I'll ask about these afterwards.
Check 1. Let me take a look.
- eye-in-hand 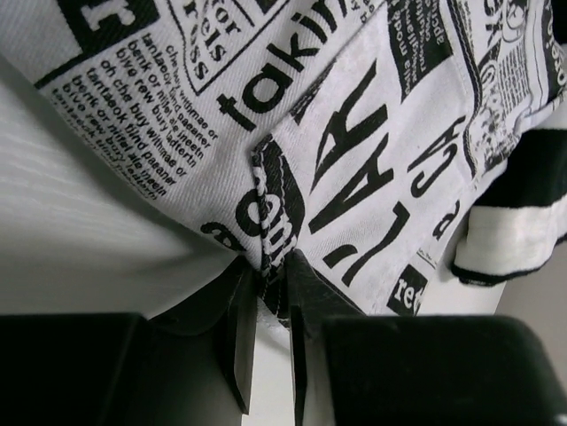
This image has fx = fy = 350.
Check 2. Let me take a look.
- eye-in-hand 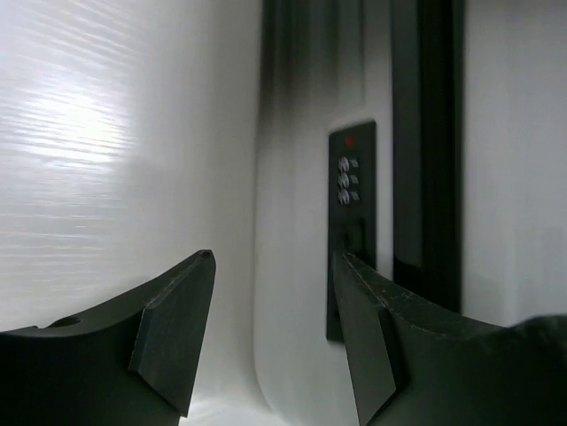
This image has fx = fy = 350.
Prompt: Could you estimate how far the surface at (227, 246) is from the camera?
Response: ~19.8 cm

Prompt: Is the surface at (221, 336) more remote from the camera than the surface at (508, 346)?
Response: Yes

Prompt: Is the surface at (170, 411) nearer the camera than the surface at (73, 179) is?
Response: Yes

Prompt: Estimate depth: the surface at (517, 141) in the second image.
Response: ~11.0 cm

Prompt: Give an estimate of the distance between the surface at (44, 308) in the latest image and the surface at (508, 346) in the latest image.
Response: ~15.4 cm

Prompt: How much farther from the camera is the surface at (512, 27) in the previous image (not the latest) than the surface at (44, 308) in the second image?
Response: 5.7 cm

